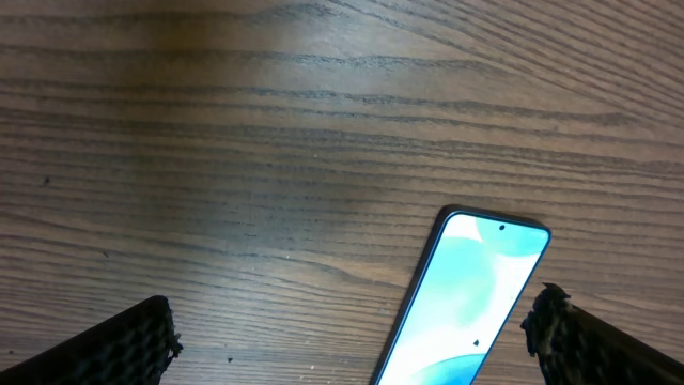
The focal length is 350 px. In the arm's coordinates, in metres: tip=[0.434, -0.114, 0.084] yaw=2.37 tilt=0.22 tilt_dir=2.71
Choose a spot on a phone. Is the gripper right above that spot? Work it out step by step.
Phone: pixel (485, 246)
Spot straight below the gripper: (303, 194)
Gap right in the picture ≈ 0.106 m
Gap up in the picture ≈ -0.037 m
Picture right, in the arm's axes = (cos(yaw), sin(yaw)) = (cos(2.37), sin(2.37)) = (-0.717, 0.697)
Picture up, in the arm's axes = (-sin(yaw), cos(yaw)) = (-0.697, -0.717)
Move = gap right × picture right + gap up × picture up = 0.106 × (-0.717, 0.697) + (-0.037) × (-0.697, -0.717) = (-0.050, 0.100) m
New position = tip + move = (0.434, -0.114) + (-0.050, 0.100) = (0.384, -0.014) m
Distance to move = √((-0.050)² + 0.100²) = 0.112 m
Lined up (within 0.02 m)? 0.112 ≥ 0.02, so no
